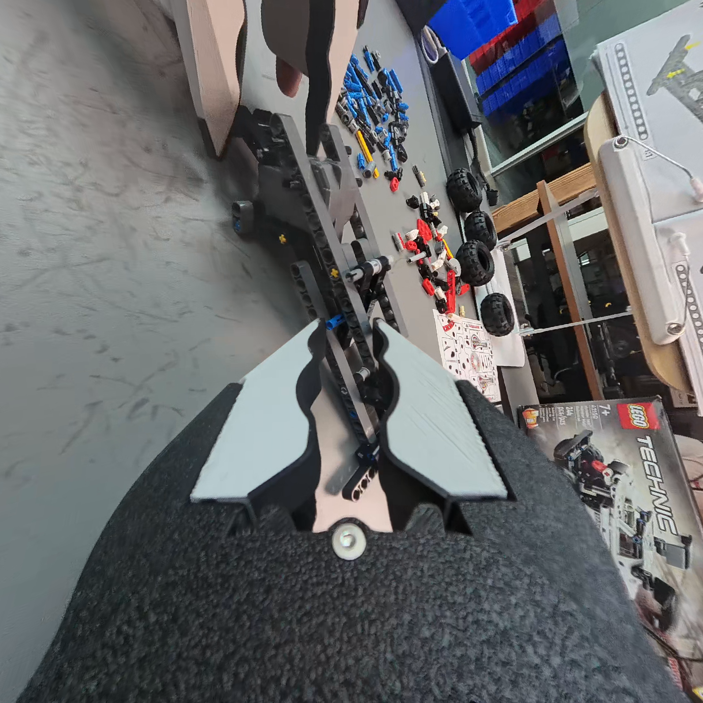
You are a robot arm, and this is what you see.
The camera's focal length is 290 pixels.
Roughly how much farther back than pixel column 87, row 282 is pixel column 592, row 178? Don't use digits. one thousand eight hundred seventeen millimetres
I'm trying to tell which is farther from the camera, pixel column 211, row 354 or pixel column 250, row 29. pixel column 250, row 29
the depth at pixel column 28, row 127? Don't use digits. one hundred four millimetres
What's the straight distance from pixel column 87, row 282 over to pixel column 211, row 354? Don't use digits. forty-nine millimetres
